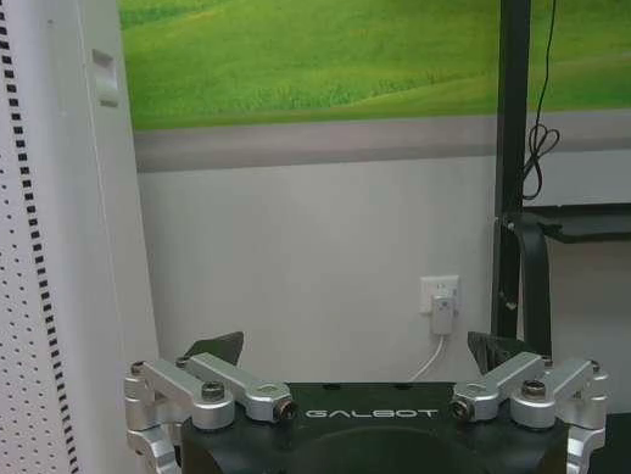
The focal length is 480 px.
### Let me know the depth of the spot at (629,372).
110.2 cm

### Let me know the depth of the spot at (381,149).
97.8 cm

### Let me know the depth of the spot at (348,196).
99.8 cm

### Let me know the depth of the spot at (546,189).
100.3 cm

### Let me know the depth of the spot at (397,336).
106.8 cm

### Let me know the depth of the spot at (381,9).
91.9 cm

